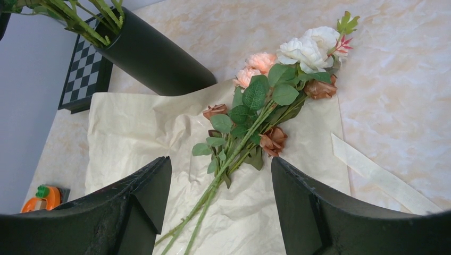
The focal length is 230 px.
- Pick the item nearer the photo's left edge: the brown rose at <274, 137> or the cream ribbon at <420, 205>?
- The brown rose
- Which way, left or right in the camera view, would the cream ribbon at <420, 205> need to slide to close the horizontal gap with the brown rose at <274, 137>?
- Left
